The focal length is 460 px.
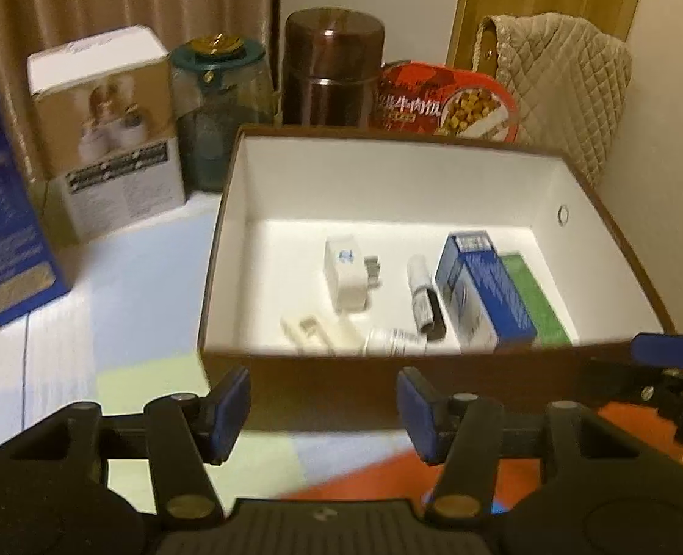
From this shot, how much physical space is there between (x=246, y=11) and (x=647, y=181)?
47.26 inches

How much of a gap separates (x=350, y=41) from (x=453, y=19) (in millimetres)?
283

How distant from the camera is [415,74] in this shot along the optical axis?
0.53 meters

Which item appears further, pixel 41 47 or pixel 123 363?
pixel 41 47

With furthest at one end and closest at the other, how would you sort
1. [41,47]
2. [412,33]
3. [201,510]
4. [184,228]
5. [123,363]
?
[41,47] → [412,33] → [184,228] → [123,363] → [201,510]

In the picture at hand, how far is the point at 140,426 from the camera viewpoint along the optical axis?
0.09m

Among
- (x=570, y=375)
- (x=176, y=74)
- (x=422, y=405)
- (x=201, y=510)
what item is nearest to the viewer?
(x=201, y=510)

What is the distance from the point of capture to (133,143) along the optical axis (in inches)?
15.69

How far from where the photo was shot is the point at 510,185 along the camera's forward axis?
466mm

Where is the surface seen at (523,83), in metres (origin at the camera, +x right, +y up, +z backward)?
(0.296, 0.309, -0.644)

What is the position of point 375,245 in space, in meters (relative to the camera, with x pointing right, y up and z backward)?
(0.035, 0.033, -0.474)

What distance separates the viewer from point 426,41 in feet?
2.20

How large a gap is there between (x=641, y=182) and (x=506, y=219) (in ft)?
2.01

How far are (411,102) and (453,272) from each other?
0.26m

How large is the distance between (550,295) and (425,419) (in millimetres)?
399

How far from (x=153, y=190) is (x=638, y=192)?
38.45 inches

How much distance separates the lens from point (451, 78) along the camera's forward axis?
52.8cm

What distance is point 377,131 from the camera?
1.368 feet

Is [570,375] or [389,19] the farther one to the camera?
[389,19]

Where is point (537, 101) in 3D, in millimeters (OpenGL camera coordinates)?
(329, 290, -670)

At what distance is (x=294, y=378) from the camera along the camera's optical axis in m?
0.26

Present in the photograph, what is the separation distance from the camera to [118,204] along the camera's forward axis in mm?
433

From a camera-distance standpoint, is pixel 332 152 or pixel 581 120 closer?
pixel 332 152
